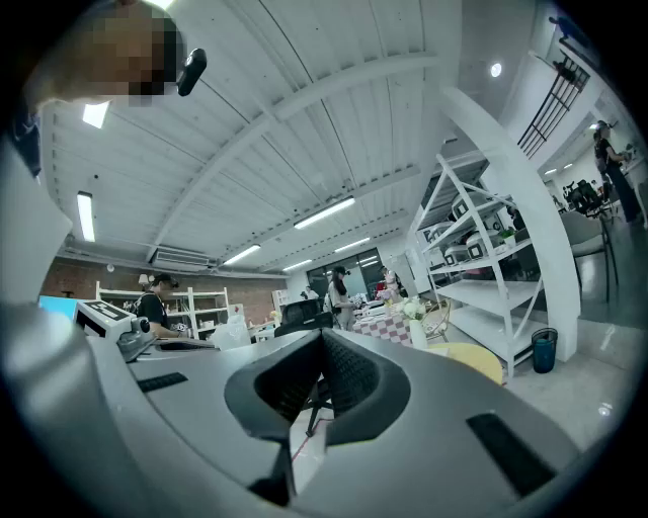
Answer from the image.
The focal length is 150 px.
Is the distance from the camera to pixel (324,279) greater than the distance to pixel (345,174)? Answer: yes
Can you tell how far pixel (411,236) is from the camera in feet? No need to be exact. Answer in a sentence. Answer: Looking through the camera, pixel (411,236) is about 17 feet away.
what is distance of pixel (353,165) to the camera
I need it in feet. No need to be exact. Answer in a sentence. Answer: The distance between the lens and pixel (353,165) is 7 feet.
